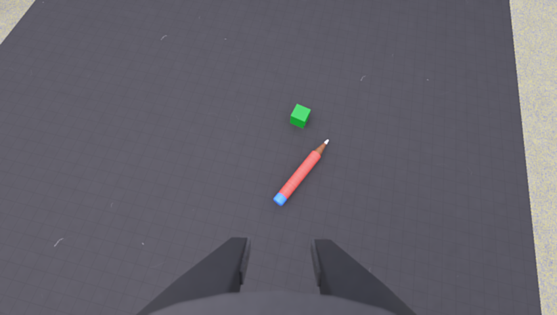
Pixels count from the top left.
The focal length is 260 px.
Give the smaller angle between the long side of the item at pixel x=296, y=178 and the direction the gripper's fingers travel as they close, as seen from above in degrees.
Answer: 52°
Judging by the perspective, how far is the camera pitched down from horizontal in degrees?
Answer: 70°
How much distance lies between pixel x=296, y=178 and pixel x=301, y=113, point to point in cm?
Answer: 9.9 cm
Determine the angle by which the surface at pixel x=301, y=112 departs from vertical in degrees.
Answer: 90°
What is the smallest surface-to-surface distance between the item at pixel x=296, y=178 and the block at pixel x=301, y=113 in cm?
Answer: 3.9 cm
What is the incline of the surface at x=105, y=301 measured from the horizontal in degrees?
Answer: 0°
